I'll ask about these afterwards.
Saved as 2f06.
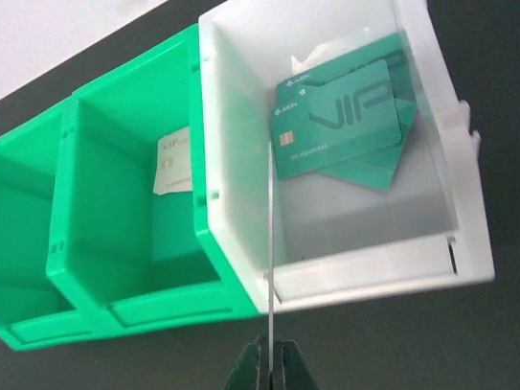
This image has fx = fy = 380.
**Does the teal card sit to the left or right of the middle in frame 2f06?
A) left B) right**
B)

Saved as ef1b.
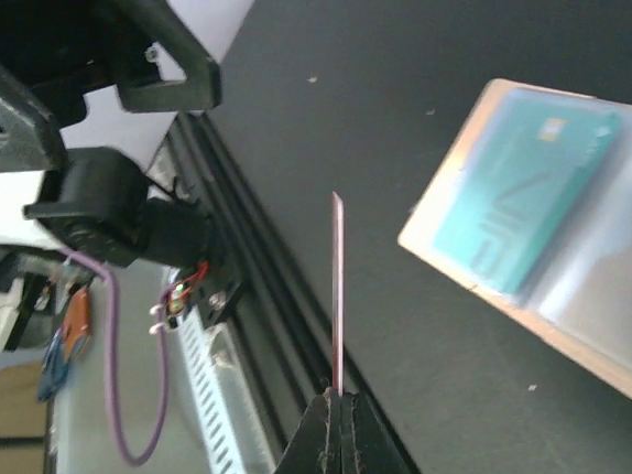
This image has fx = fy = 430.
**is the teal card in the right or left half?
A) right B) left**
A)

